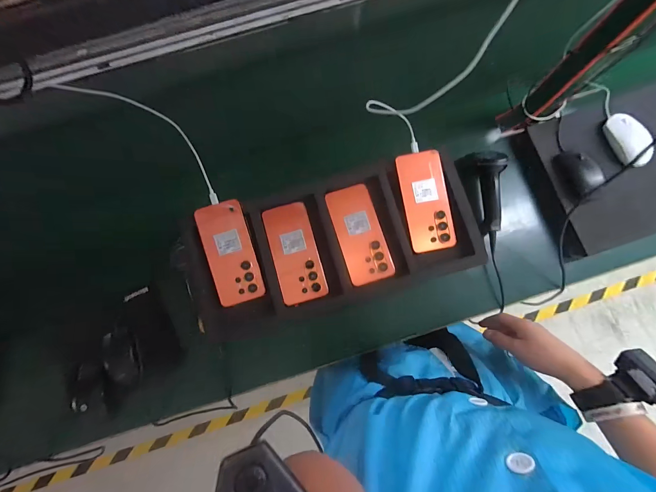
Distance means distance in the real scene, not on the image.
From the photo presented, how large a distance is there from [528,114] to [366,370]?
60.2 centimetres

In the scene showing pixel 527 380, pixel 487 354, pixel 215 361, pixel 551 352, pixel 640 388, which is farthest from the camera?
pixel 215 361

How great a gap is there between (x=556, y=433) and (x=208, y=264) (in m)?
0.49

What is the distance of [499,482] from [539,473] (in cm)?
3.1

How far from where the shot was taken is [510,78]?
1.990 feet

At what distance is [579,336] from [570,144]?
1.03 metres

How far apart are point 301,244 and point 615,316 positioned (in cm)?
149.0

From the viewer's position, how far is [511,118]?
63.4cm

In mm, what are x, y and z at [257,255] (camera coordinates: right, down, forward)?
(-120, 16, 499)

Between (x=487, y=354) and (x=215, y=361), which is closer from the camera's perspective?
(x=487, y=354)

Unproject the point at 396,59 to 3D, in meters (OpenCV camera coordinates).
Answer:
(0.156, -0.430, 0.682)

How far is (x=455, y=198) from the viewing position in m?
0.52

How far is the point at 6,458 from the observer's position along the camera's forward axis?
65.7 cm

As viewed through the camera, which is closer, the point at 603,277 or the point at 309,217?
the point at 309,217

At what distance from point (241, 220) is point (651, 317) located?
172.5 cm

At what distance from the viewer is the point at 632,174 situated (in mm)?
602

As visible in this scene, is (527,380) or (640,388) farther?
(527,380)

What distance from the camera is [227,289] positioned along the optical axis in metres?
0.49

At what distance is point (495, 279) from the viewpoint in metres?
0.59

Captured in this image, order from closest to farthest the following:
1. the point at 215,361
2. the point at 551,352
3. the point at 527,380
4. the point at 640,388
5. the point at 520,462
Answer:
the point at 520,462 < the point at 640,388 < the point at 551,352 < the point at 527,380 < the point at 215,361

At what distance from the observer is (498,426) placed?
0.28m

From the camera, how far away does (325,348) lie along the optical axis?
563mm

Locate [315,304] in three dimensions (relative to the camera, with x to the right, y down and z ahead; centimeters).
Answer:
(-2.3, 10.1, 51.1)
